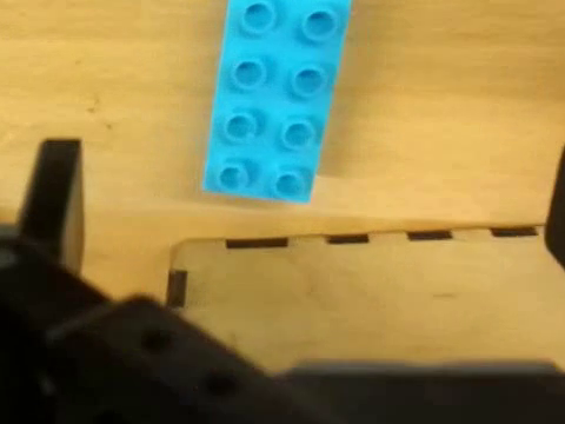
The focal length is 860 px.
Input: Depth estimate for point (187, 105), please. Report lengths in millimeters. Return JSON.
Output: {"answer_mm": 265}
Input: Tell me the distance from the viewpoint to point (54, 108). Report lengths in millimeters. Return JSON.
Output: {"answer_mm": 265}
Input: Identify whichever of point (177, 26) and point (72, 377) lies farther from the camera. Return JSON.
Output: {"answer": "point (177, 26)"}
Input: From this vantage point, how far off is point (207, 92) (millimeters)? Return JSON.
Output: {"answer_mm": 262}
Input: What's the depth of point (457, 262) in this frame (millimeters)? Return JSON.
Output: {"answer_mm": 285}
